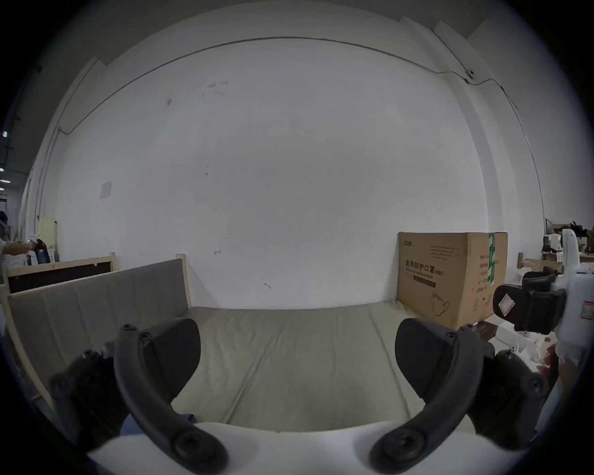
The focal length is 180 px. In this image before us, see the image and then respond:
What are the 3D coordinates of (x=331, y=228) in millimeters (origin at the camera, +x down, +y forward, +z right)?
(-67, 1117, 219)

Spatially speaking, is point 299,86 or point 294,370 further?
point 299,86

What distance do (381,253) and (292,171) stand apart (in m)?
0.83

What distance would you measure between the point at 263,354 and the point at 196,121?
5.344 feet

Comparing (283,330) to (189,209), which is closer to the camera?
(283,330)

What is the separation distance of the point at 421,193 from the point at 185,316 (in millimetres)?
1890

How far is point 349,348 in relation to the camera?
63.2 centimetres

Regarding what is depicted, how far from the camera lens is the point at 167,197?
1.06 metres

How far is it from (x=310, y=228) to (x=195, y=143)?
107.4 cm

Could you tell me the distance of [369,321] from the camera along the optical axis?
848 mm

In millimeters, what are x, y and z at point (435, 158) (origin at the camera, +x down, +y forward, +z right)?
(-700, 1124, 1206)

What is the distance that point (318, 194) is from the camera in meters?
1.11

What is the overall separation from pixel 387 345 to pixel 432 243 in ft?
1.93

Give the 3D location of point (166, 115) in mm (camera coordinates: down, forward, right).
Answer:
(-1109, 1031, -1178)

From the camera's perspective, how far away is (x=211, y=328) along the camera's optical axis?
793mm

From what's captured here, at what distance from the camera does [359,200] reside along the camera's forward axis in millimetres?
1121

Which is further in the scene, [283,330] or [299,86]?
[299,86]

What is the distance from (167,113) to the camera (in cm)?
103.1

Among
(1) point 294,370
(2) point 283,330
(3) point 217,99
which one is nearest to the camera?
(1) point 294,370

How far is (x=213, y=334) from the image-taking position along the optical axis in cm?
73.1

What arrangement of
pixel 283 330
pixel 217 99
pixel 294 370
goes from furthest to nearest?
pixel 217 99 > pixel 283 330 > pixel 294 370

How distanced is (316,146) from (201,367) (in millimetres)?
1369

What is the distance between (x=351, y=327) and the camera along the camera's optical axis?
80.8 cm
